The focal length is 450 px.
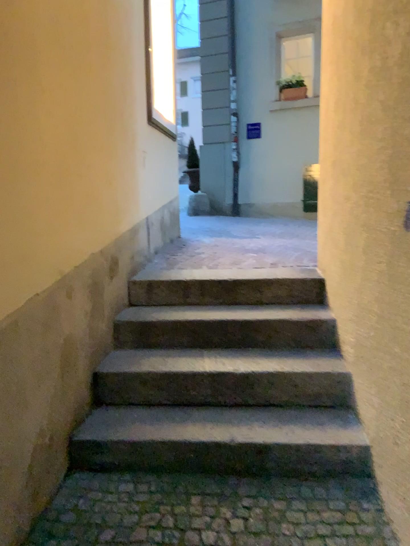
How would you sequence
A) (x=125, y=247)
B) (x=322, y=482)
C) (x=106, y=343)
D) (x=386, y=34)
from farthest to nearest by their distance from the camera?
(x=125, y=247) → (x=106, y=343) → (x=322, y=482) → (x=386, y=34)

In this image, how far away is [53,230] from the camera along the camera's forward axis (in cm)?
181

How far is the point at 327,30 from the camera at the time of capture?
9.59ft

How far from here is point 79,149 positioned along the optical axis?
2.05 meters

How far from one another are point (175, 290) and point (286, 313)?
72 cm

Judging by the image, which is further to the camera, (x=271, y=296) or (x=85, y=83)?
(x=271, y=296)

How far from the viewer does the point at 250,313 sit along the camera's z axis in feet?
8.64

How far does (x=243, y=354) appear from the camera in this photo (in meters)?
2.38

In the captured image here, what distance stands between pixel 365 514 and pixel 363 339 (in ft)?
2.29

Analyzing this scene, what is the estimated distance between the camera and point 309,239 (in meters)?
4.52

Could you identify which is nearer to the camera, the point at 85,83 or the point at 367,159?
the point at 367,159

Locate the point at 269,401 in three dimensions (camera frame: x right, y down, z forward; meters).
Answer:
(0.32, 0.66, 2.22)

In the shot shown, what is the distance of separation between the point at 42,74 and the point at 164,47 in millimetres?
1988

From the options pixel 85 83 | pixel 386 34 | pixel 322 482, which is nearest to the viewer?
pixel 386 34

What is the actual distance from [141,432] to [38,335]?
0.72m

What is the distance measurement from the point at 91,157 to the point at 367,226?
4.36 feet

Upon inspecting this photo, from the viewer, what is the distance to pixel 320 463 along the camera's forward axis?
1.89 meters

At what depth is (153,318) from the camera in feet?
8.61

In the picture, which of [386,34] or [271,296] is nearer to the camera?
[386,34]

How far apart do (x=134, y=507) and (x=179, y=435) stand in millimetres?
352

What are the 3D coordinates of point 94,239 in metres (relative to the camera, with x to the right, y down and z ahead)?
(-0.55, -0.14, 2.27)

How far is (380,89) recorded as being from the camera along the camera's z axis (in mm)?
1779

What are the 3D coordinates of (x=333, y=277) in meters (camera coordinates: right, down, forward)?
(0.75, 0.06, 2.66)
